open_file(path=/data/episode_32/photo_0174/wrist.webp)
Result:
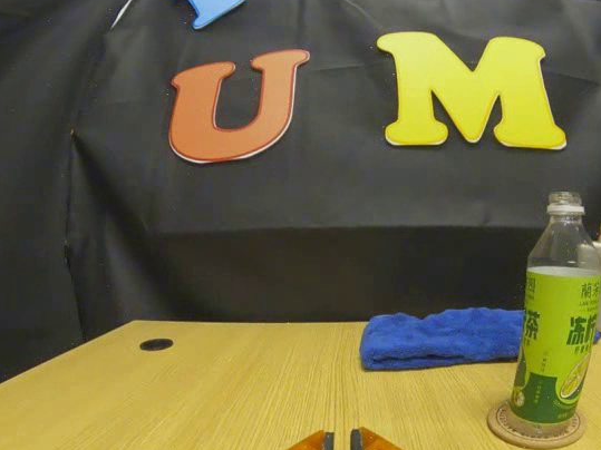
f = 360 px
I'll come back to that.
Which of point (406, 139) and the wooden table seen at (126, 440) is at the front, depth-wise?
The wooden table seen at (126, 440)
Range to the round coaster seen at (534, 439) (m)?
0.172 meters
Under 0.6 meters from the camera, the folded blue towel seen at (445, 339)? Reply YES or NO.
YES
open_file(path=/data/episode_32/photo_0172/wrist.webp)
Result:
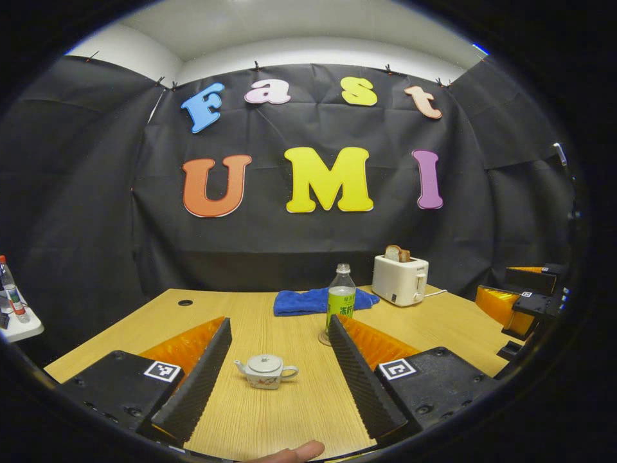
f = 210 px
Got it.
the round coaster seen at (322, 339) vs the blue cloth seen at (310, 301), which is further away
The blue cloth
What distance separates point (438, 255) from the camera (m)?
0.778 meters
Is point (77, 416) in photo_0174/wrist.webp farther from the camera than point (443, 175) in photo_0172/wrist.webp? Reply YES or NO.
NO
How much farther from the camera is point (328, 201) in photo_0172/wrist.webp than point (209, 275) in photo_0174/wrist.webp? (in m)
0.133 meters
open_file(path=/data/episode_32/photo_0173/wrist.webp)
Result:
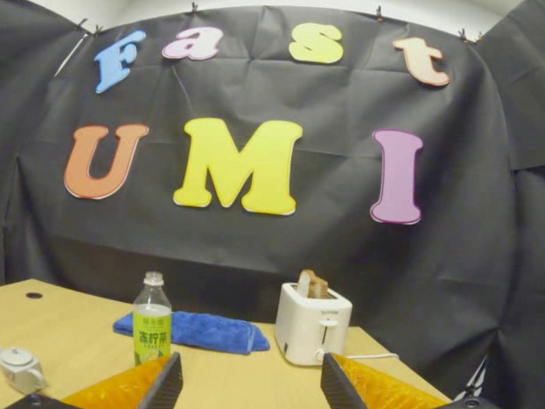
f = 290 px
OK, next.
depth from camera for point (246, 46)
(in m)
0.911 meters
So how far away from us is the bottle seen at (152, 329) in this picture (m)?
0.353 meters
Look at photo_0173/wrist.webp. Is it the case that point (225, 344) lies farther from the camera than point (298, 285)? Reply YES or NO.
NO
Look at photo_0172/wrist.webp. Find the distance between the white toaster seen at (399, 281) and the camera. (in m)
0.566 meters
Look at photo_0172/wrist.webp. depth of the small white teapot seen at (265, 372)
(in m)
0.225 meters
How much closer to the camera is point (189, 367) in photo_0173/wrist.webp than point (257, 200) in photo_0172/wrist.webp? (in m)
0.322 meters
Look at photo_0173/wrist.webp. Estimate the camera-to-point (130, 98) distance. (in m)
0.901 meters
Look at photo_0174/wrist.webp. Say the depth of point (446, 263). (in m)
0.544 meters
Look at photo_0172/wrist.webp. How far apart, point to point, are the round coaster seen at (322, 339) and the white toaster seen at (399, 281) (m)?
0.304 meters
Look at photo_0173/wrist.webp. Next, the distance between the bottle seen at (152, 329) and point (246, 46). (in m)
1.059 meters
